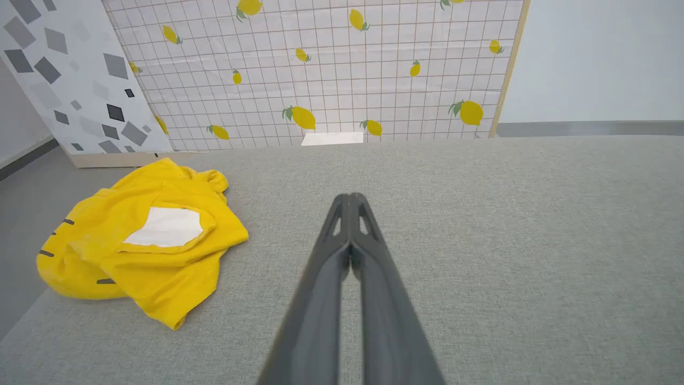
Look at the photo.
which is deeper the surface at (402, 255) or the surface at (96, 100)
[A] the surface at (402, 255)
[B] the surface at (96, 100)
[B]
what's the gap in depth from the surface at (88, 325) to the surface at (270, 198)
[A] 38.4 cm
[B] 20.7 cm
[C] 11.2 cm
[C]
The surface at (420, 183) or the surface at (547, 350): which one is farther away from the camera?
[A] the surface at (547, 350)
[B] the surface at (420, 183)
[B]
What's the depth of the surface at (113, 78) in this frame?
[A] 44.2 cm
[B] 63.4 cm
[C] 90.7 cm
[D] 129.9 cm
[C]
